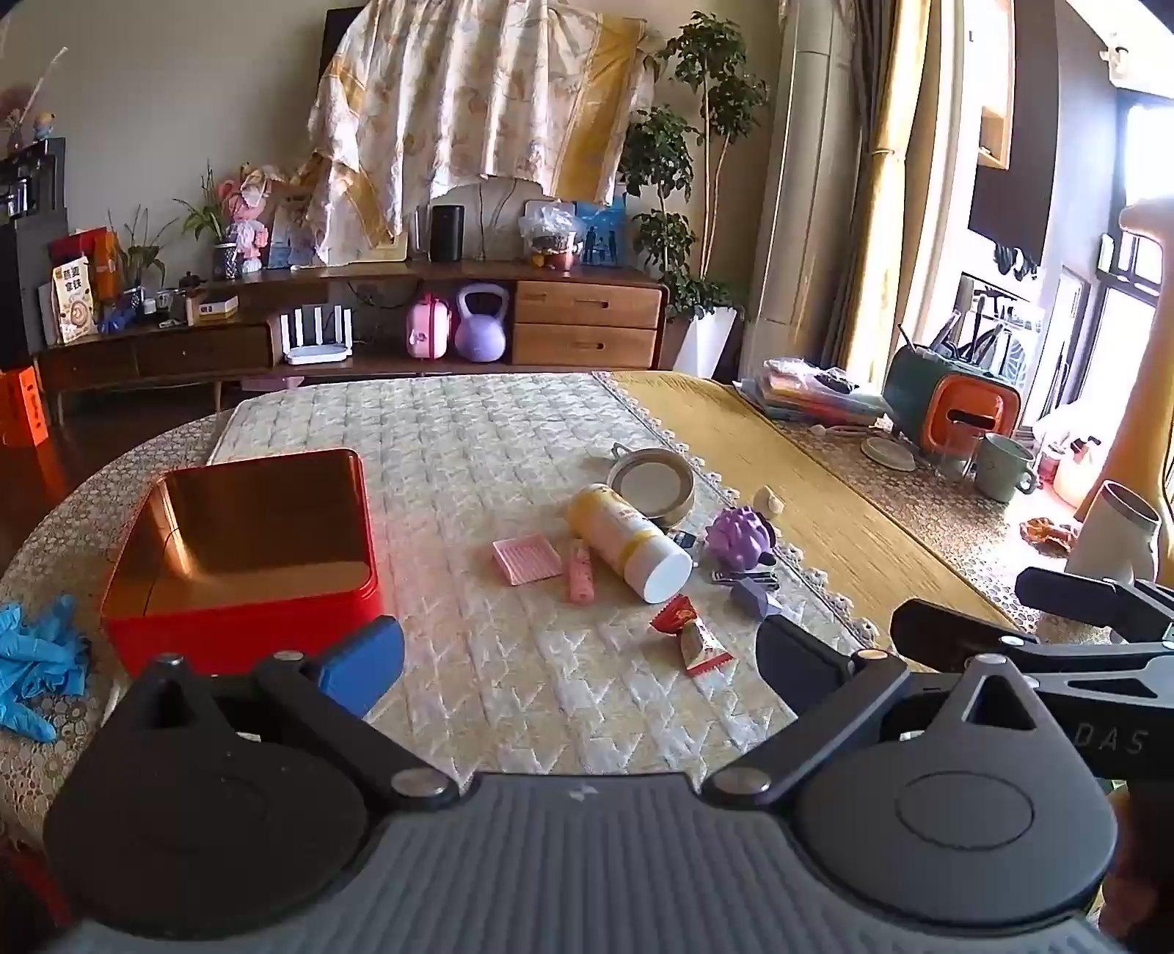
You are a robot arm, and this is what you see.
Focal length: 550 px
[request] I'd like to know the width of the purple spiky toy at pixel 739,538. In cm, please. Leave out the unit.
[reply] 4.8
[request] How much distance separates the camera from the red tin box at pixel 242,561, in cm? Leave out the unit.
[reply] 37.2
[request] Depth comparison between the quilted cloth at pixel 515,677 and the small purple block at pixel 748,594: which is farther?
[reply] small purple block
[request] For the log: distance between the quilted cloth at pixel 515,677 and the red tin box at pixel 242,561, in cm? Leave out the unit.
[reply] 24.0
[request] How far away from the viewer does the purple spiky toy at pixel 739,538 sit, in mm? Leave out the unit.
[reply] 412
